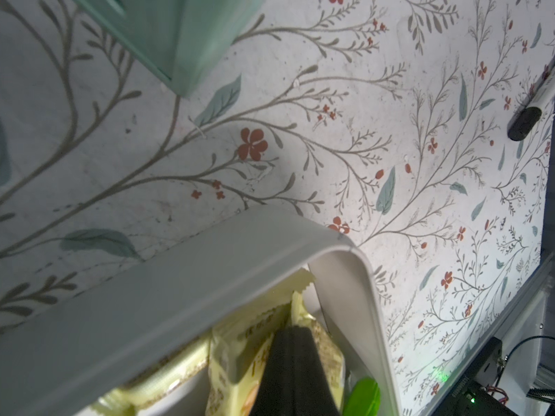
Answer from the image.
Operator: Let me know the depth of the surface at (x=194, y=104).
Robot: 10.1 centimeters
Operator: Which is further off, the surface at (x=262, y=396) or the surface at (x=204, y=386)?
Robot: the surface at (x=204, y=386)
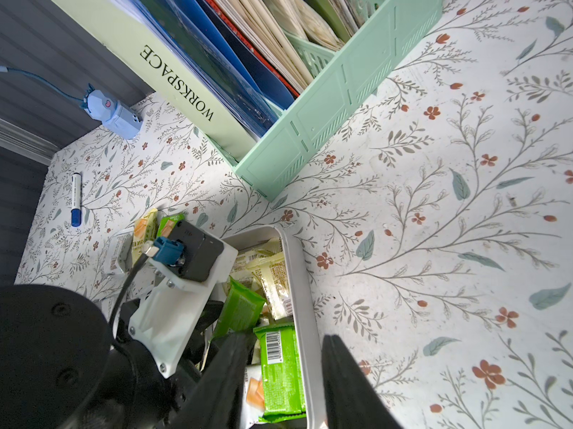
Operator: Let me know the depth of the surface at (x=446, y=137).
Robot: 27.5 centimeters
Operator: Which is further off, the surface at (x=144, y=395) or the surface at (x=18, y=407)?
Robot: the surface at (x=144, y=395)
